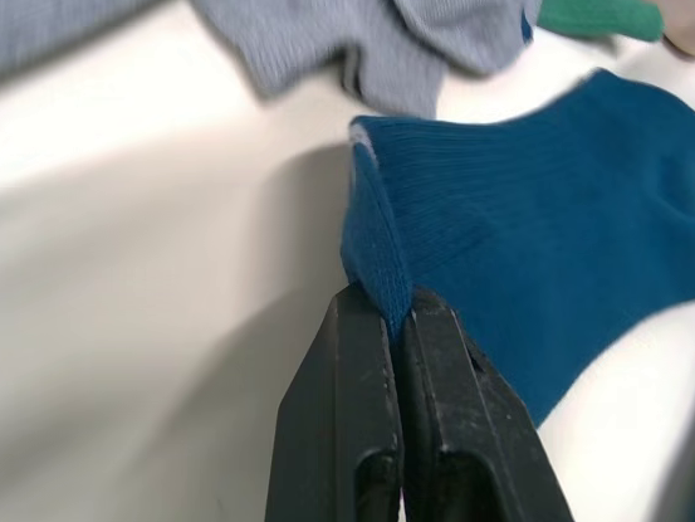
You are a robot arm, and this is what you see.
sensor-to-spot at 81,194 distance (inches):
4
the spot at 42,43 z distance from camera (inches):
4
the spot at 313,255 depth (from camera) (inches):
5
